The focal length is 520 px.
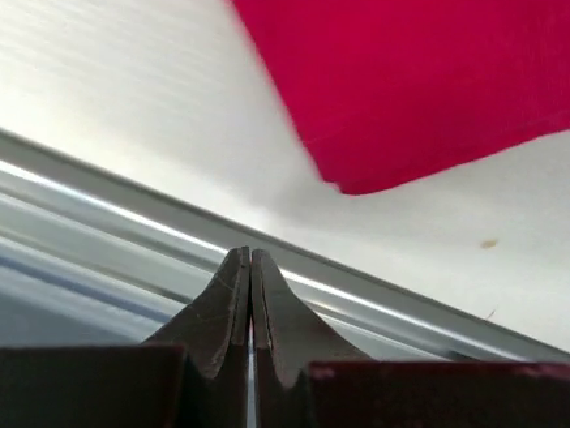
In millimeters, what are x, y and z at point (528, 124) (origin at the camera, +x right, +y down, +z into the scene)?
(61, -23, 131)

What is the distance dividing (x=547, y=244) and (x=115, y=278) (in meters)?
0.159

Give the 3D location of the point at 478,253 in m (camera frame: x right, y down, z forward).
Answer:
(0.063, 0.013, 0.171)

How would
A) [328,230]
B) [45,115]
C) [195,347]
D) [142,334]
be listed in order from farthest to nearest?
[142,334] > [328,230] > [45,115] > [195,347]

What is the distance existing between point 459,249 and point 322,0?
9.5 centimetres

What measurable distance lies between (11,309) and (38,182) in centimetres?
10.6

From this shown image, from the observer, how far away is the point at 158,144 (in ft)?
0.496

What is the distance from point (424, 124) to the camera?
13.5 cm

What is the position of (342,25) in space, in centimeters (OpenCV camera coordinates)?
(1.3, -4.4, 11.8)

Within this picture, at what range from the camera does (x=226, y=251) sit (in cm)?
18.4

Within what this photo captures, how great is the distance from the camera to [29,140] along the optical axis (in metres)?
0.158

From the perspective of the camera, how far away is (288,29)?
0.120 m

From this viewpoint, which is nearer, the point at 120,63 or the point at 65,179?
the point at 120,63

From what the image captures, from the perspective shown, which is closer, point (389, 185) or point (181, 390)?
point (181, 390)

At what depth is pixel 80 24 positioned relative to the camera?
4.90 inches

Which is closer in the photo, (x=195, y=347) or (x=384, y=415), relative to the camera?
(x=384, y=415)

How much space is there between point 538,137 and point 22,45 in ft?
0.450

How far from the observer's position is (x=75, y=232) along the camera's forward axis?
188 mm

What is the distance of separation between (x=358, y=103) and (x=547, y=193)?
0.061 m

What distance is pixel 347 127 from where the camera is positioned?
5.47 inches

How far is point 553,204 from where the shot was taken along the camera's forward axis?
0.491 feet

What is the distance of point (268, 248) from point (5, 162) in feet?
0.307

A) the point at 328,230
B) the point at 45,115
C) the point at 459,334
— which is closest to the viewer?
the point at 45,115
